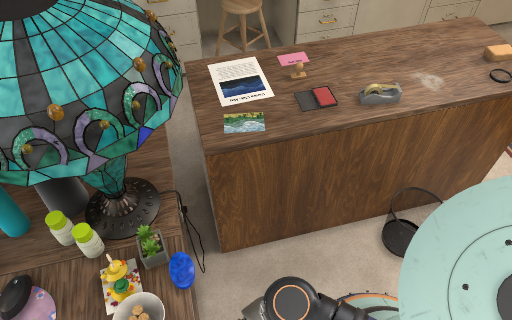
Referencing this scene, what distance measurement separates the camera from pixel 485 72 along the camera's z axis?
1.603 metres

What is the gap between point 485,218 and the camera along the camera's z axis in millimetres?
418

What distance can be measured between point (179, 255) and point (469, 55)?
4.905ft

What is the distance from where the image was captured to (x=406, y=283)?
1.490 ft

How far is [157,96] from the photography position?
0.744 m

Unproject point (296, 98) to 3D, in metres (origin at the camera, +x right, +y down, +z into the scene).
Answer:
(0.159, -0.242, 1.497)

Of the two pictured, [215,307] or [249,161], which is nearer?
[249,161]

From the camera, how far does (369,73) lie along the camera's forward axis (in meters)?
1.607

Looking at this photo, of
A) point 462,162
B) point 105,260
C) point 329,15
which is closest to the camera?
point 105,260

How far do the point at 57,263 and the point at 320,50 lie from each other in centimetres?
132.4

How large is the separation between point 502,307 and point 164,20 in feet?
8.094

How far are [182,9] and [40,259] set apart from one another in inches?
71.61

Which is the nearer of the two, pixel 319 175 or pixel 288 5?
pixel 319 175

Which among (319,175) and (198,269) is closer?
(319,175)

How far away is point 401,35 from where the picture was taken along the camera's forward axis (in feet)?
5.864

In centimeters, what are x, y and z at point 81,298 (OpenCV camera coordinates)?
(-47.5, 37.7, 103.8)

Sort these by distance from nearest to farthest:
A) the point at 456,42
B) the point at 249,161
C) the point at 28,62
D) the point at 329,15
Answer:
the point at 28,62, the point at 249,161, the point at 456,42, the point at 329,15

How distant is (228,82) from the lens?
1577mm

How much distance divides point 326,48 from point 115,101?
1256mm

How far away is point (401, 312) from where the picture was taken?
1.475 ft

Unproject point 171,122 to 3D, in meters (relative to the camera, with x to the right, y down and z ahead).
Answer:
(-0.570, -0.253, 2.569)

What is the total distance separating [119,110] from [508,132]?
5.843 ft

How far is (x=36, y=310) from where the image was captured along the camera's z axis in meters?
1.015
